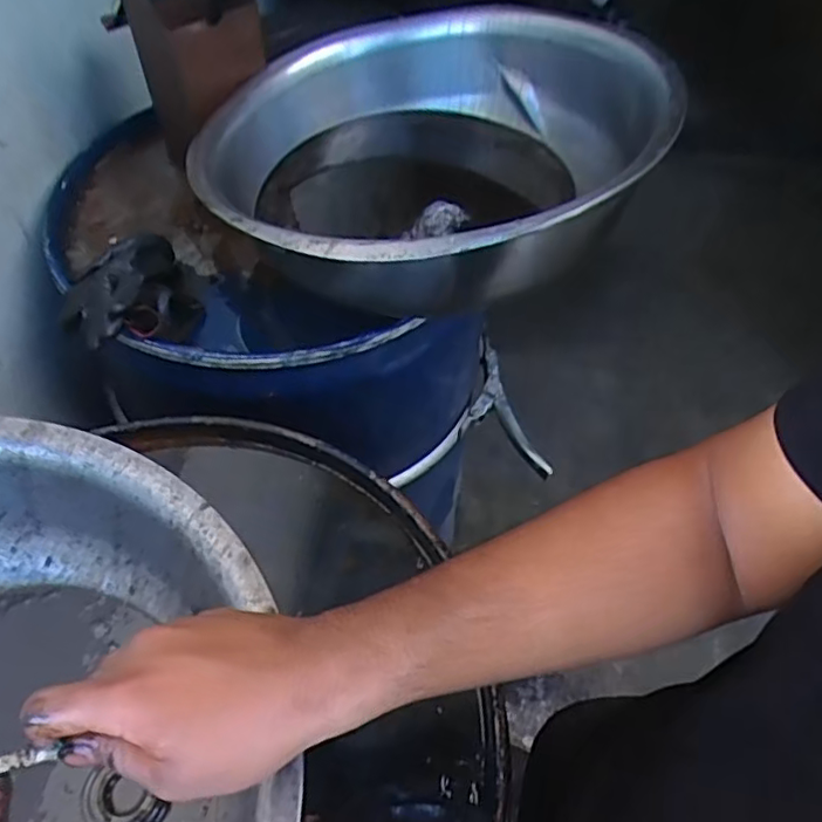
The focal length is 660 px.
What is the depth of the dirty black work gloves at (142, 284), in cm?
72.7
